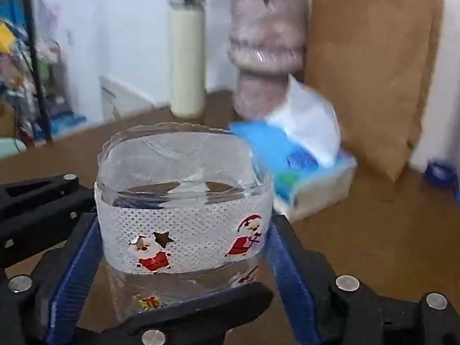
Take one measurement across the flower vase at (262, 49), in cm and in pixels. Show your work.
Physical span ≈ 12.2 cm
Edge pixels: (229, 48), (304, 52)
Span in the image = √((304 - 229)² + (52 - 48)²) = 75 px
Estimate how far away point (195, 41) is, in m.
0.518
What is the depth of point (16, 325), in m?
0.063
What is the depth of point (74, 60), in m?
1.580
